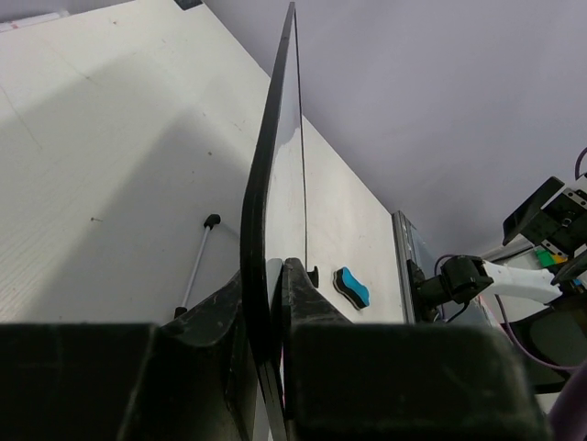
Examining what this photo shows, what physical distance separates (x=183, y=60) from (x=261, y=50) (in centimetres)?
31.1

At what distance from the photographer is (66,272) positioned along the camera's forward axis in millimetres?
269

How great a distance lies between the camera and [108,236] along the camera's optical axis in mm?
310

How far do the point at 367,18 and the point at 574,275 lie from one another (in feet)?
1.981

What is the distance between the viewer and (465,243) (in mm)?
1059

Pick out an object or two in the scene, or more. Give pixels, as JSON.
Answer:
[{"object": "whiteboard", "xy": [272, 193]}]

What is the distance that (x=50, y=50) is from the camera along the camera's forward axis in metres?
0.361

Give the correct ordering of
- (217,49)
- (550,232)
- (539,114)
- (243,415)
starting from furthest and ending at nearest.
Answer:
(539,114) → (217,49) → (550,232) → (243,415)

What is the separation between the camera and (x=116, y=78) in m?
0.416

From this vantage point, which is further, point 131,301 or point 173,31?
point 173,31

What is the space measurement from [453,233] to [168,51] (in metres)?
0.887

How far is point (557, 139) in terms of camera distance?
835 mm

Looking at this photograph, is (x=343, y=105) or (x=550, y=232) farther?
(x=343, y=105)

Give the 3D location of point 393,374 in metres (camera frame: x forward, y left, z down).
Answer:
(0.032, -0.009, 0.013)

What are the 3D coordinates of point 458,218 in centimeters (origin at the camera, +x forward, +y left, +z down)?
(101.0, -48.4, -1.6)

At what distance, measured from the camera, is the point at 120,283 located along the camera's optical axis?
0.298 m

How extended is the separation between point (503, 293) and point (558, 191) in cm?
29.3

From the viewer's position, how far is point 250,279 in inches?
3.52
